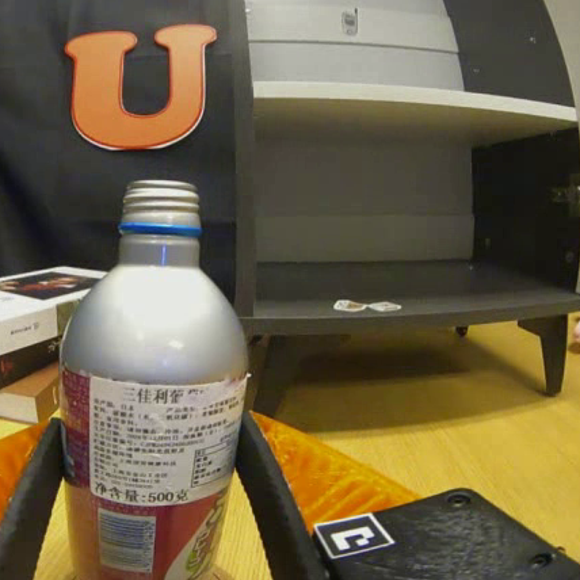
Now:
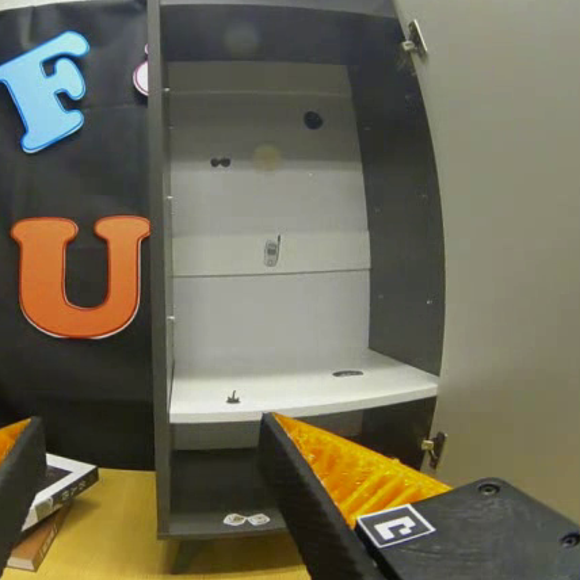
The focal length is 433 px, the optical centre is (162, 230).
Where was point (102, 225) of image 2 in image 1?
[162, 34]
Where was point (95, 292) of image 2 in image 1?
[155, 99]
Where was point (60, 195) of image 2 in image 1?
[117, 14]
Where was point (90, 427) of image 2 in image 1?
hidden
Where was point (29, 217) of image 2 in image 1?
[84, 34]
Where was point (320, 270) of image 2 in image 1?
[402, 45]
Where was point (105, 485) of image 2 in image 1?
hidden
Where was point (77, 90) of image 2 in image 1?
out of view
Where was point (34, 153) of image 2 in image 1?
out of view
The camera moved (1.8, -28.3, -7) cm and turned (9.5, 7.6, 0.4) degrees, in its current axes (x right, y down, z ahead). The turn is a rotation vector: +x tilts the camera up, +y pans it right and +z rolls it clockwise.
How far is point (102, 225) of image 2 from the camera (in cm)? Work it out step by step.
Match in image 1: (162, 34)
Lens distortion: too large to triangulate
Depth by eye ≈ 87.8 cm
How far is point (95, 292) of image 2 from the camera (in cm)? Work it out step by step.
Match in image 1: (155, 99)
Lens distortion: too large to triangulate
Depth by eye ≈ 85.1 cm
